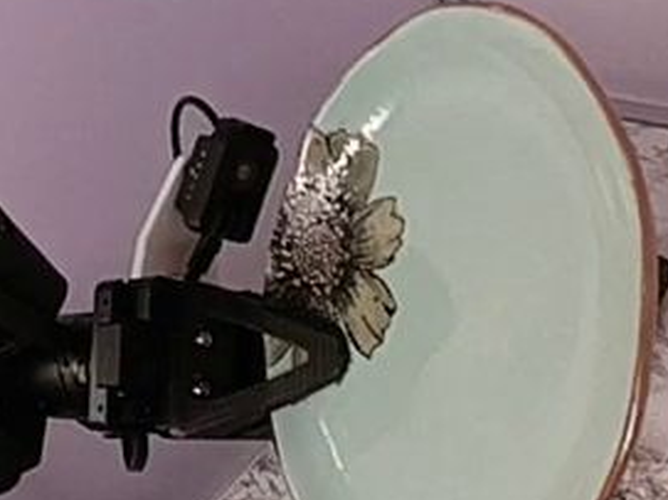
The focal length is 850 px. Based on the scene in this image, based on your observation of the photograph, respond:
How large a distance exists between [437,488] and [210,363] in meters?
0.118

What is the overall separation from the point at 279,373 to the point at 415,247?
0.275 feet

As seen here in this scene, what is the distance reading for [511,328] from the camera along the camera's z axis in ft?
0.844

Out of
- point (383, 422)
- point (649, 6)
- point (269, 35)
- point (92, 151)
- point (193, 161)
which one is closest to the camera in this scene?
point (383, 422)

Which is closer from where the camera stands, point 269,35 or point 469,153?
point 469,153

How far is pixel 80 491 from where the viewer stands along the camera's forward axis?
84.1 centimetres

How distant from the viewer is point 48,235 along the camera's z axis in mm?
763

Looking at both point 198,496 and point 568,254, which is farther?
point 198,496

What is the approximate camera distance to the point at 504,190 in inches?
10.20

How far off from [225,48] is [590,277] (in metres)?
0.637

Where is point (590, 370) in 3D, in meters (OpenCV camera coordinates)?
(0.068, 0.033, 0.219)

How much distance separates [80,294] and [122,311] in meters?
0.477

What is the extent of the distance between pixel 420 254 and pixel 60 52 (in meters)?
0.548

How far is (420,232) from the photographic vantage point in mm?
295

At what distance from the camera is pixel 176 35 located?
30.57 inches

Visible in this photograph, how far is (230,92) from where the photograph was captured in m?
0.815

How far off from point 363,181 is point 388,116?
27mm

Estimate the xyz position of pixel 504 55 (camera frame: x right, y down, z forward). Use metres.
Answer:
(0.051, -0.058, 0.246)

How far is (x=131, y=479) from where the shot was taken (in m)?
0.859

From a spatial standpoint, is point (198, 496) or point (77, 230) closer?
point (77, 230)

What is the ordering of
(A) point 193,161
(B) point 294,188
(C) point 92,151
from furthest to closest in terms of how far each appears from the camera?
(C) point 92,151 > (A) point 193,161 > (B) point 294,188

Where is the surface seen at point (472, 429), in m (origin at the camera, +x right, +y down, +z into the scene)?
(0.044, 0.058, 0.267)

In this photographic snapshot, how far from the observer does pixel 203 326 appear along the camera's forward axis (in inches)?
13.58
